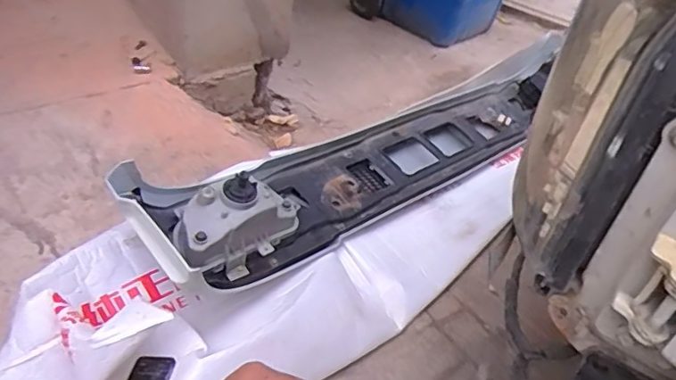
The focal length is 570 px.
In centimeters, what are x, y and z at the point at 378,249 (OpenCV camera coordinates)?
(9.7, 14.1, 135.5)

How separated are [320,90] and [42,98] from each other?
35.99 inches

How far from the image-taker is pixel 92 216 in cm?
126.0

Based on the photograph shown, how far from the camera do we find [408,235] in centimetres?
142.0

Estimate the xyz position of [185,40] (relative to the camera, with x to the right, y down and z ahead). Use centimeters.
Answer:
(-42.4, -41.7, 158.4)

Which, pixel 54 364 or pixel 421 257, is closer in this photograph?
pixel 54 364

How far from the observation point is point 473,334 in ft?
4.169

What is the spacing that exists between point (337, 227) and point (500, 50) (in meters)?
1.469

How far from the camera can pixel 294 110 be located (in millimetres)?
1912

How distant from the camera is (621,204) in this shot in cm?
39.0

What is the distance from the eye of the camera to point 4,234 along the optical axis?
1.160 m

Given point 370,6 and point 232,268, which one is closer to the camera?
point 232,268

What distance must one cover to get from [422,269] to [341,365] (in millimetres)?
345

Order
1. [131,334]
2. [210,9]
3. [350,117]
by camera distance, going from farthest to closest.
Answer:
[350,117] → [210,9] → [131,334]

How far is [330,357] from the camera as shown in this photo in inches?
44.07

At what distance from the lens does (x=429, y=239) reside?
143.4 cm

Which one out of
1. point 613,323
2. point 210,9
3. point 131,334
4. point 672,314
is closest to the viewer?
point 672,314

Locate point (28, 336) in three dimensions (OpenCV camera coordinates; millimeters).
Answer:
(-529, 251, 973)

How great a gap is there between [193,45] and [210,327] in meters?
0.847

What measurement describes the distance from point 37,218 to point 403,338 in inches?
32.30

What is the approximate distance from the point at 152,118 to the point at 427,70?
1189 millimetres

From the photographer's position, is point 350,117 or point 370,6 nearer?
point 350,117

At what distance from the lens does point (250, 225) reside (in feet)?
3.590
